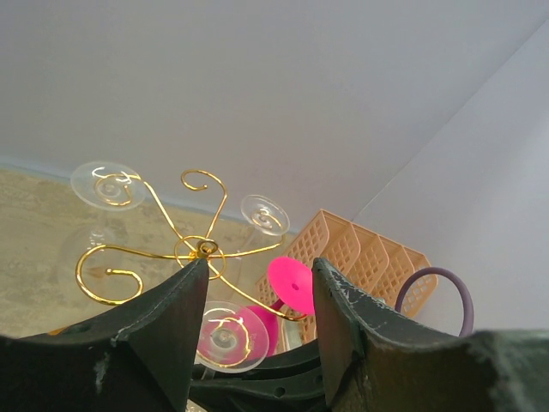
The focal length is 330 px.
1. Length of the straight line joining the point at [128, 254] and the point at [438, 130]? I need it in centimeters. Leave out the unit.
87.3
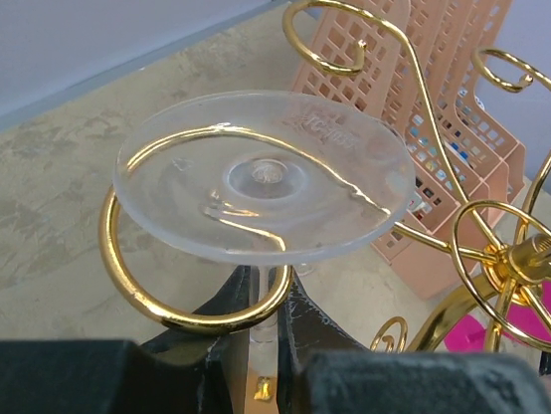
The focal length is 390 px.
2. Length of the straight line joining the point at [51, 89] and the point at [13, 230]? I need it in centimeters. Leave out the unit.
21.1
